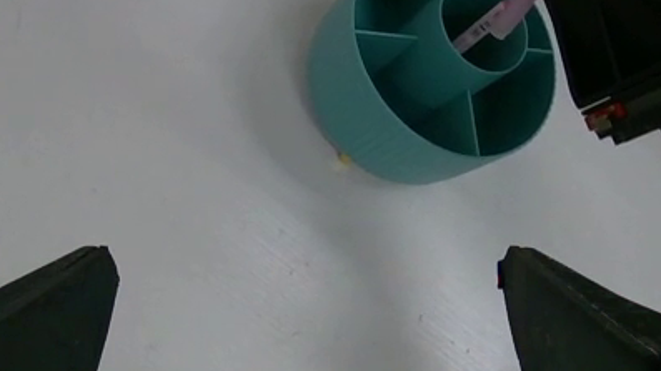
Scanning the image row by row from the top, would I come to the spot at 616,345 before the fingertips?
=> no
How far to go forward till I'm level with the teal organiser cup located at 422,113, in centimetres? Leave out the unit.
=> 22.3
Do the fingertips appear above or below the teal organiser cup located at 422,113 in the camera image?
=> below
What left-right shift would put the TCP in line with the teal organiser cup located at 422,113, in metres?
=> 0.065 to the right
